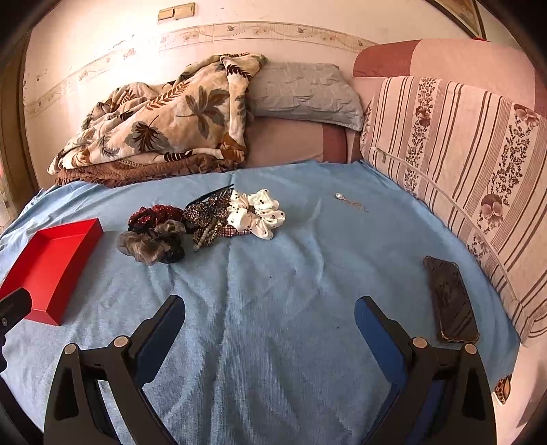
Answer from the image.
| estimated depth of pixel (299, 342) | 7.7 inches |
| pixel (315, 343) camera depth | 7.6 inches |
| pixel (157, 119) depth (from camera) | 18.0 inches |
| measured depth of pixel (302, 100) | 20.5 inches |
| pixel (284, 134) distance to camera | 23.5 inches |
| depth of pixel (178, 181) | 20.6 inches |
